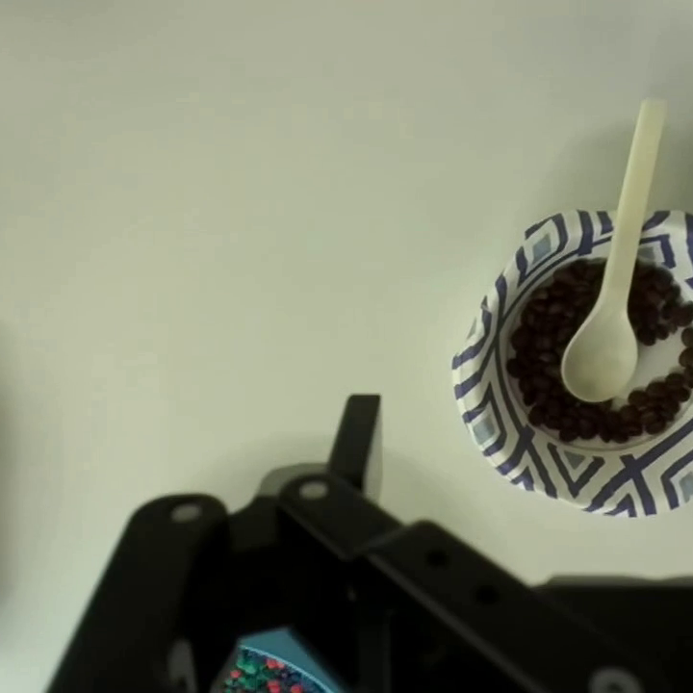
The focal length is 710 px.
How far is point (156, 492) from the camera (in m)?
0.39
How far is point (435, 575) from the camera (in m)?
0.09
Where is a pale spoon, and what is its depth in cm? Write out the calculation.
Pixel: (608, 327)
Opposite edges: (588, 401), (666, 118)
Size in pixels = √((666 - 588)² + (401 - 118)²) = 294 px
Actual size ≈ 13.7 cm
Depth = focal length × actual size / size in pixels = 710 × 13.7 / 294 = 33.1 cm
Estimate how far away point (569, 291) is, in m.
0.34
